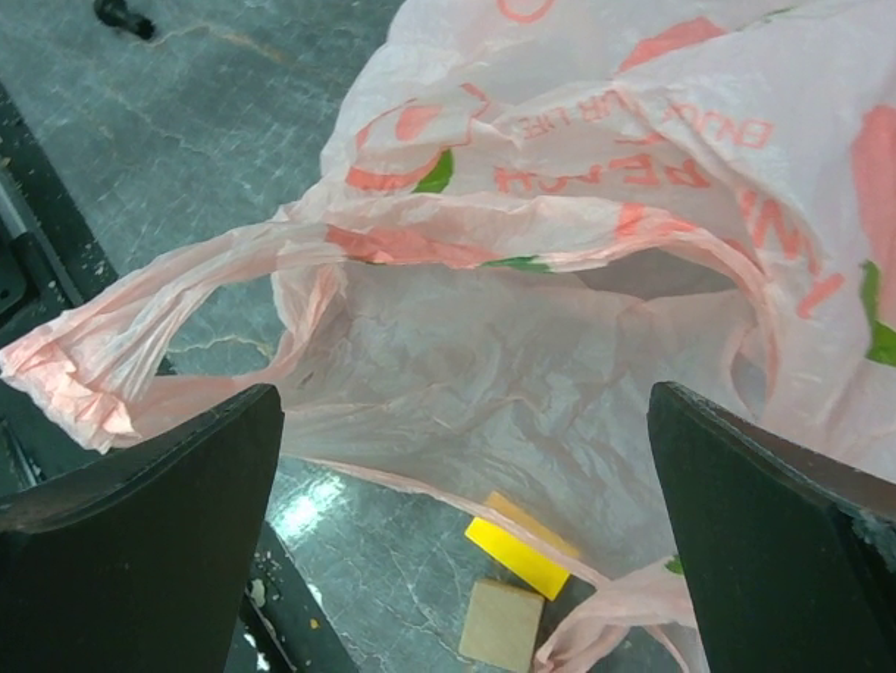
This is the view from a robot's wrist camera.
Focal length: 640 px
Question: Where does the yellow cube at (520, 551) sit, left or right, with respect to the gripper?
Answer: Right

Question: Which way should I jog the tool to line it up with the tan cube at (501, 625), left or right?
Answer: Right

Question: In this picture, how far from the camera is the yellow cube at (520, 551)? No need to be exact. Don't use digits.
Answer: Eleven inches

